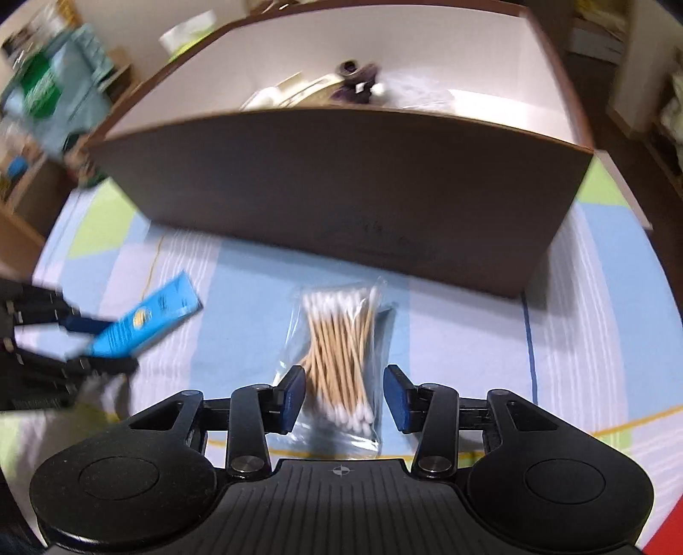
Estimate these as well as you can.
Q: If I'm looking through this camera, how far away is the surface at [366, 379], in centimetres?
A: Roughly 15.2 centimetres.
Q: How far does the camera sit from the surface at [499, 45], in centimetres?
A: Maybe 20.9 centimetres.
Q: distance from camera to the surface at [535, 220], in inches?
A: It's roughly 4.5 inches from the lens.
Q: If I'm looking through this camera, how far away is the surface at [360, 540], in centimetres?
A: I'd estimate 3.7 centimetres.
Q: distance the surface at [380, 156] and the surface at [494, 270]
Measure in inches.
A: ~3.5 inches
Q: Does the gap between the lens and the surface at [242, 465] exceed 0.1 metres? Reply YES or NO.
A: NO
